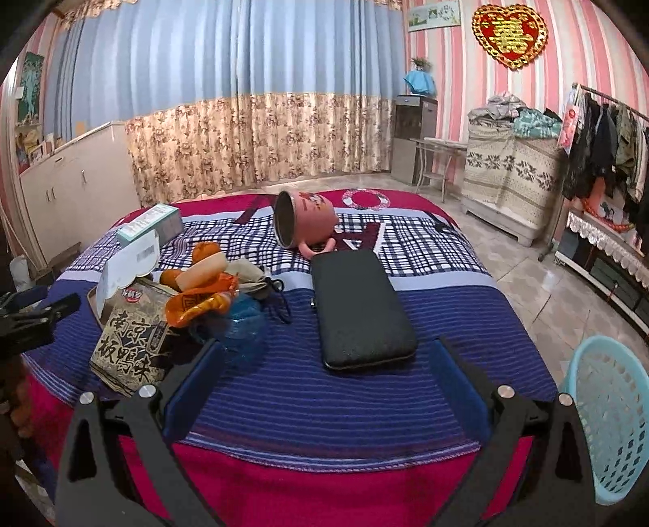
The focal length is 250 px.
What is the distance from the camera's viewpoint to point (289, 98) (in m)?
2.031

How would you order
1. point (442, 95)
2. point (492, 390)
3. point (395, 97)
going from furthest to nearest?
point (395, 97) > point (442, 95) > point (492, 390)

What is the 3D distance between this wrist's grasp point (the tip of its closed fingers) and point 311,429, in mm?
79

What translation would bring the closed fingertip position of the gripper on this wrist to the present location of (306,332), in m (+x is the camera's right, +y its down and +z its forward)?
(-0.018, 0.025, 0.096)

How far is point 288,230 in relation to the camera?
0.344 metres

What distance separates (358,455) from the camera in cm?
12.8

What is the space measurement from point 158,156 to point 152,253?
224.8 cm

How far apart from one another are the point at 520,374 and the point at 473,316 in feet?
0.271

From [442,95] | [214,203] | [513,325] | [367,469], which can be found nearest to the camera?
[367,469]

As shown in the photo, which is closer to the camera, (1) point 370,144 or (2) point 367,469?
(2) point 367,469

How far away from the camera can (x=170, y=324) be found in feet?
0.590

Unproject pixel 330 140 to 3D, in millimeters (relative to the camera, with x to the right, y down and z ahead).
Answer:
(56, -1355, 2458)

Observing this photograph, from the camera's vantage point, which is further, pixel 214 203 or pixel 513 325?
pixel 214 203

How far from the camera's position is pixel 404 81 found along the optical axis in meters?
2.306

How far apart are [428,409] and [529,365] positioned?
12.4 cm

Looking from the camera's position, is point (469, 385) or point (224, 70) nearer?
point (469, 385)

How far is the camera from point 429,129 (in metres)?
2.255

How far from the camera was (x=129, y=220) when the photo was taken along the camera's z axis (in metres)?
0.439

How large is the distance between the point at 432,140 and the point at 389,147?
30.17 inches

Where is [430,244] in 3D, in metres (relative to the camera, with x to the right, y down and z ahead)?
(0.149, -0.030, 0.333)

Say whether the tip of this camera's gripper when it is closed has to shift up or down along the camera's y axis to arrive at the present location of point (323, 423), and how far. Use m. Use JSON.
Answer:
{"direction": "down", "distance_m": 0.074}

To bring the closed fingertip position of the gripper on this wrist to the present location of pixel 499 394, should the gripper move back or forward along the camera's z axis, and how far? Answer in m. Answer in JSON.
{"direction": "back", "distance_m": 0.069}

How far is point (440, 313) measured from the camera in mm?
232

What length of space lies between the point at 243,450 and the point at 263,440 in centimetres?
1.7

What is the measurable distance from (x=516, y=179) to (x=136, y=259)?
2045mm

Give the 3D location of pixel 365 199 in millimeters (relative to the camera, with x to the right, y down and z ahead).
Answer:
(74, -122, 446)

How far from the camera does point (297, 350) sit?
0.677 feet
